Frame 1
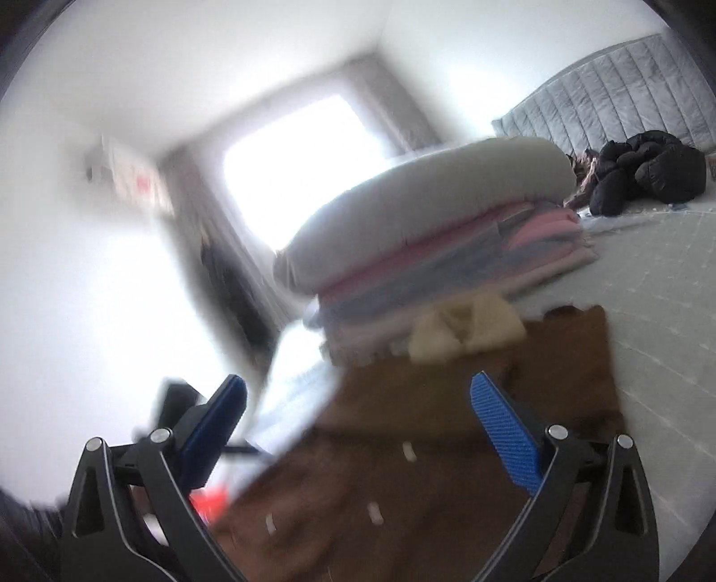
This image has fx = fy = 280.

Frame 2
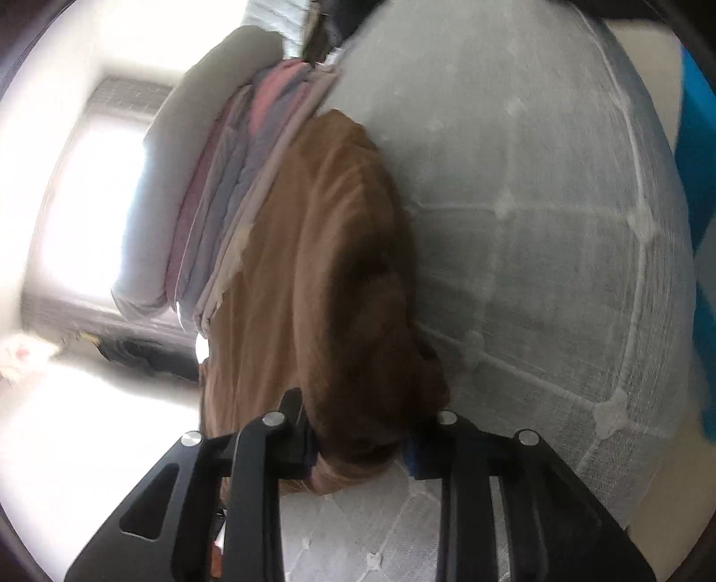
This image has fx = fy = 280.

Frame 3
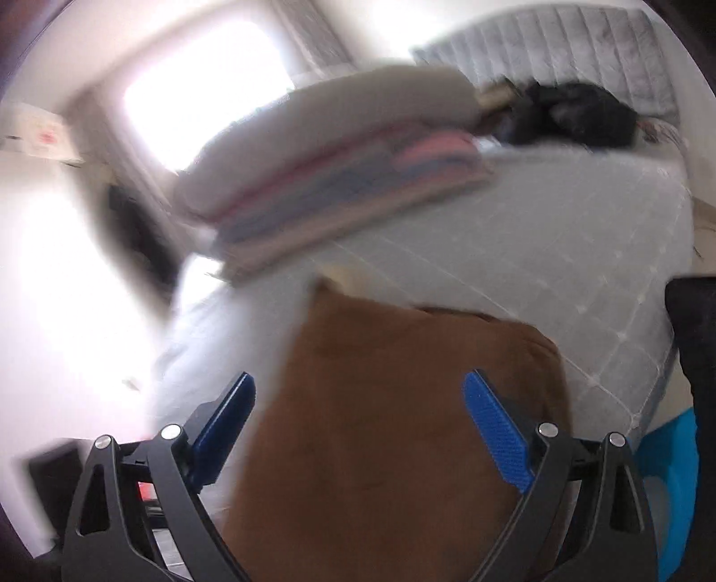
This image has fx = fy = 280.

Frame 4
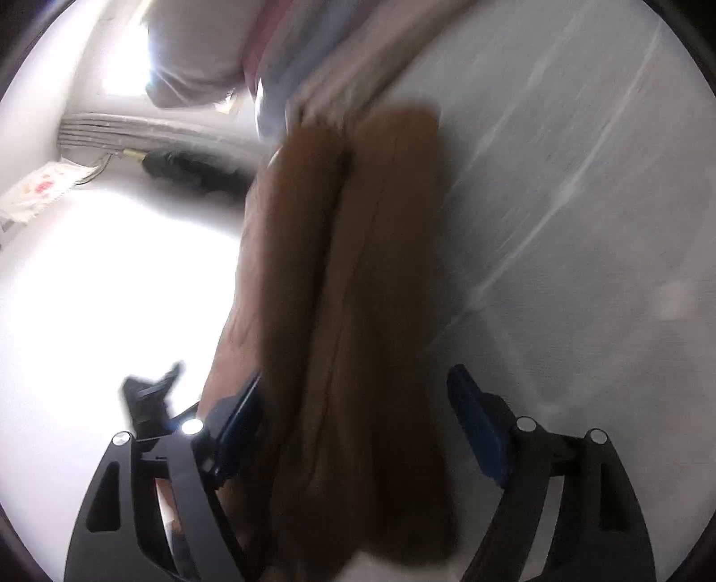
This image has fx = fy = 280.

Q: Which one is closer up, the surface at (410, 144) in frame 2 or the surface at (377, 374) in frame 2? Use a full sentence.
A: For the surface at (410, 144) in frame 2 versus the surface at (377, 374) in frame 2, closer to the camera is the surface at (377, 374) in frame 2.
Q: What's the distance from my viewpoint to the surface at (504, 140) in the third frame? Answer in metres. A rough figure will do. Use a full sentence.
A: From where the picture was taken, the surface at (504, 140) in the third frame is about 0.79 m away.
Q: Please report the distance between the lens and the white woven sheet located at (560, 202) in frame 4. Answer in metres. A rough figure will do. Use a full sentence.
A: The scene depth at the white woven sheet located at (560, 202) in frame 4 is 0.10 m.
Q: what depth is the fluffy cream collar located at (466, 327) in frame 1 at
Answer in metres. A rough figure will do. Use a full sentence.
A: The distance between the lens and the fluffy cream collar located at (466, 327) in frame 1 is 0.57 m.
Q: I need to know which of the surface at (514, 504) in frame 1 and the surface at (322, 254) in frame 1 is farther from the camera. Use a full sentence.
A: Looking at the surface at (514, 504) in frame 1 and the surface at (322, 254) in frame 1, the one further back is the surface at (322, 254) in frame 1.
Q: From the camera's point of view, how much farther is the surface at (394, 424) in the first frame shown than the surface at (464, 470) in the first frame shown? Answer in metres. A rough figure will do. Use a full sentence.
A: Behind the surface at (464, 470) in the first frame shown, at a greater camera distance, sits the surface at (394, 424) in the first frame shown, by 0.16 m.
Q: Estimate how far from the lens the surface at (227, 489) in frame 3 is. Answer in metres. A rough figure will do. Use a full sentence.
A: Measured from the camera, the surface at (227, 489) in frame 3 is 0.28 m away.
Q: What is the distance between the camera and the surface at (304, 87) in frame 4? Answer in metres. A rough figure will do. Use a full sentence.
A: The distance from the camera to the surface at (304, 87) in frame 4 is 0.39 m.
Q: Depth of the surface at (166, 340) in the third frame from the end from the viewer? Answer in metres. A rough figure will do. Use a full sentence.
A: The surface at (166, 340) in the third frame from the end has a depth from the camera of 2.30 m.
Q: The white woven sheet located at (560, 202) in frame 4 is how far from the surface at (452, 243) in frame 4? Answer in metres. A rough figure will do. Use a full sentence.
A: The segment joining the surface at (452, 243) in frame 4 and the white woven sheet located at (560, 202) in frame 4 has a length of 0.07 m.
